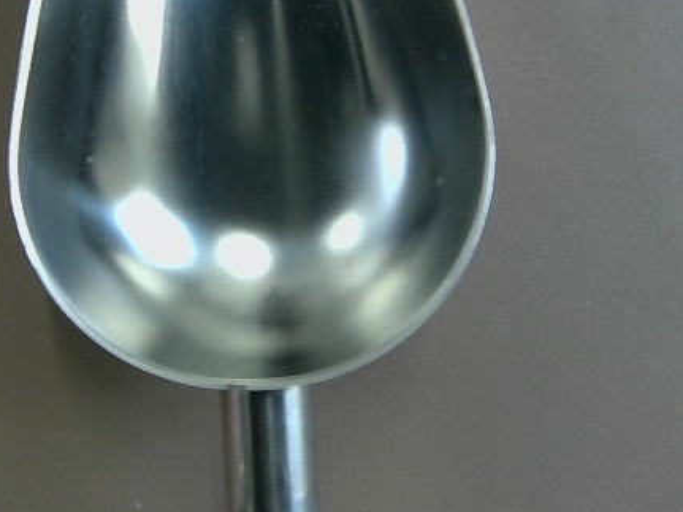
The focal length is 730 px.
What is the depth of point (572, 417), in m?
0.187
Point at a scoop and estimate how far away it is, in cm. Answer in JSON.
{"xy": [254, 146], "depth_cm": 17.0}
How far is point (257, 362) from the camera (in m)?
0.152
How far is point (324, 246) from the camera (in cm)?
16.8
